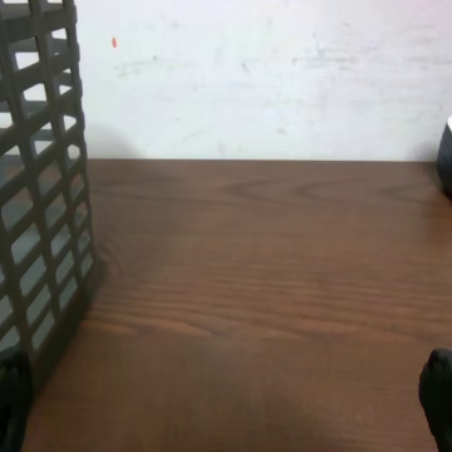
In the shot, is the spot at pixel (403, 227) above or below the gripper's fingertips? above
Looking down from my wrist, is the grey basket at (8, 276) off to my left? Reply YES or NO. YES
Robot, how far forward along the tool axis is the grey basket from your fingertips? 115 mm
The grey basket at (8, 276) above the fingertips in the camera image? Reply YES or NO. YES
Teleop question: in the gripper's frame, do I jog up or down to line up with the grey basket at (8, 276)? down
